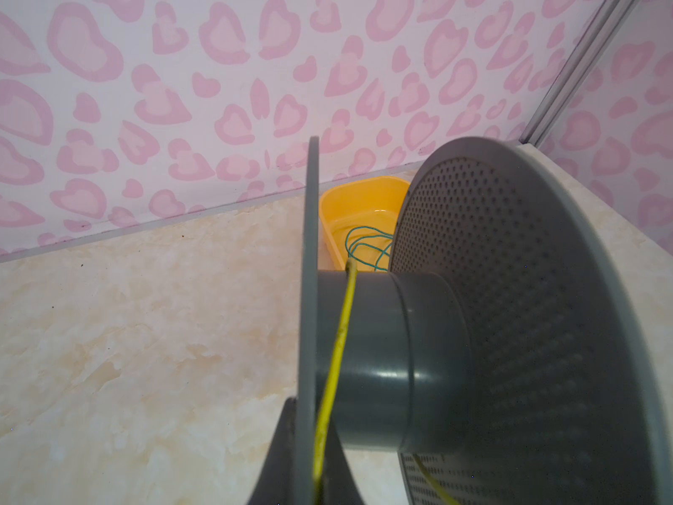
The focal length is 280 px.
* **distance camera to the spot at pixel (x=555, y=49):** 564 mm
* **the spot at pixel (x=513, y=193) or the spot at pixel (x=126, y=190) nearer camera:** The spot at pixel (x=513, y=193)
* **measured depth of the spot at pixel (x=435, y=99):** 539 mm
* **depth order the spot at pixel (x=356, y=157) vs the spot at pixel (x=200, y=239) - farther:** The spot at pixel (x=356, y=157)
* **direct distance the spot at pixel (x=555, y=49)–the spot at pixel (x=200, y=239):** 708 mm
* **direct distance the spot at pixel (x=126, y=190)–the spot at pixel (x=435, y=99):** 556 mm
